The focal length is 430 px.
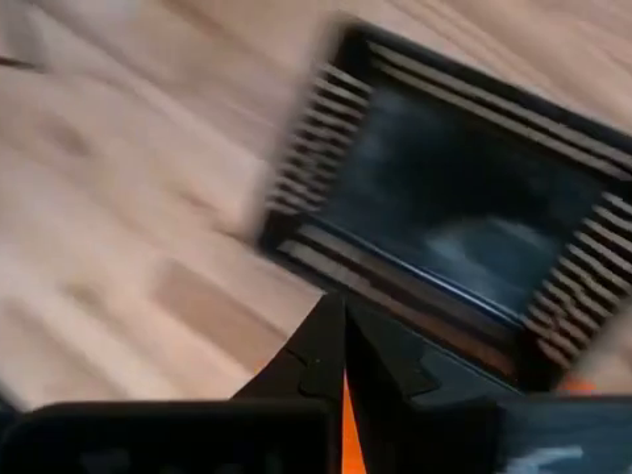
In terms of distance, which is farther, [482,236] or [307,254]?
[307,254]

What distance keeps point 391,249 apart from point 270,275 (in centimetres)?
8.1

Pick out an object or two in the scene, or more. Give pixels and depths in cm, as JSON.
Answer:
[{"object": "black basket", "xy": [481, 237], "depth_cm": 23.0}]

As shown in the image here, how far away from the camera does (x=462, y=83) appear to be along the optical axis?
0.216 m

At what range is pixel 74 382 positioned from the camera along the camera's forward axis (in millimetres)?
357

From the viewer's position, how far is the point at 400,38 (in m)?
0.222

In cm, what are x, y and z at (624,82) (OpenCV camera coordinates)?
(14.0, -7.0, 19.6)

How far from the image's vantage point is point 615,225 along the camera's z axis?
20.9 cm

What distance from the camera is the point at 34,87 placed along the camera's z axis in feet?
0.987

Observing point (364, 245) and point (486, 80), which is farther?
point (364, 245)

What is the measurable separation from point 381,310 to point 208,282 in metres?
0.119

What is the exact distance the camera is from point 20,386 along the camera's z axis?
380 millimetres

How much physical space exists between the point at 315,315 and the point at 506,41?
0.186 metres

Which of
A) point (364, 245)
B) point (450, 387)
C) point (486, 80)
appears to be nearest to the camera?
point (450, 387)

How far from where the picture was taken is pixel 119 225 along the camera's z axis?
12.03 inches

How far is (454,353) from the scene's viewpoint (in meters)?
0.247

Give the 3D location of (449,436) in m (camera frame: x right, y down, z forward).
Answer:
(0.014, 0.022, 0.046)

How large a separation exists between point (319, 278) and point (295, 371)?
0.200 meters
